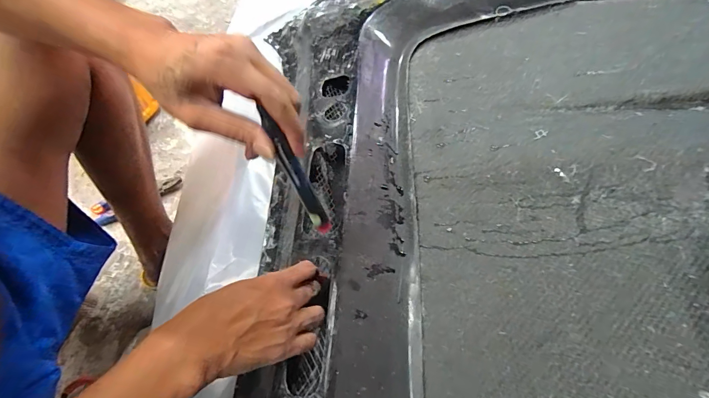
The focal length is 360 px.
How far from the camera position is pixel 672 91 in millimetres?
436

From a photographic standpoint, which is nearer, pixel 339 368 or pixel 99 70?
pixel 339 368

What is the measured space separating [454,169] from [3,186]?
51.8cm

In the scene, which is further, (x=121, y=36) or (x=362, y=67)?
(x=362, y=67)

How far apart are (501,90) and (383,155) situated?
0.20 metres

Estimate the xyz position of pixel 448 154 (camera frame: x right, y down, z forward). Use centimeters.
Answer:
(12.4, -5.9, 47.1)

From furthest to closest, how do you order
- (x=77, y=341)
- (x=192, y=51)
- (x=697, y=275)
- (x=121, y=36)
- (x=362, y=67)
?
(x=77, y=341)
(x=362, y=67)
(x=697, y=275)
(x=121, y=36)
(x=192, y=51)

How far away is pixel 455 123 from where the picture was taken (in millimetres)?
495

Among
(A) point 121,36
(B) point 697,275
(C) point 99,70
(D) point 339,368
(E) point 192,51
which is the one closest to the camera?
(E) point 192,51

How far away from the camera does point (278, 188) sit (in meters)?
0.50

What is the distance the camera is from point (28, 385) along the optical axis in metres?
0.39

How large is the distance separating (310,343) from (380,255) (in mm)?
115

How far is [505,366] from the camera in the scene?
348 millimetres

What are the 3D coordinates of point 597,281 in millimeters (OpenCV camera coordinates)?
(264, 90, 385)

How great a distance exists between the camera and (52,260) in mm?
429

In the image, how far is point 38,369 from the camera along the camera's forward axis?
16.00 inches

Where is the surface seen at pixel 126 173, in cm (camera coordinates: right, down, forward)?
(-32.4, -3.6, 50.4)

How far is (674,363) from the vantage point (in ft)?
1.11

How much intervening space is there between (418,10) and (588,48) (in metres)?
0.26

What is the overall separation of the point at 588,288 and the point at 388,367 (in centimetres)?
23.4

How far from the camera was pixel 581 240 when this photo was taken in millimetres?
412

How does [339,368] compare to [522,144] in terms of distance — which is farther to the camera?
[522,144]

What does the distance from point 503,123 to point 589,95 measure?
11.4 centimetres
